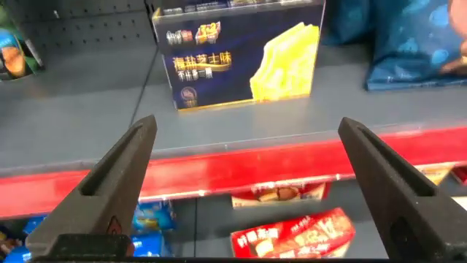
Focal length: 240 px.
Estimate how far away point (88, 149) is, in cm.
24.9
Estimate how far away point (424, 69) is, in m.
0.27
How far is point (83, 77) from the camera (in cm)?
36.7
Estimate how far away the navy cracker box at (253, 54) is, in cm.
26.6
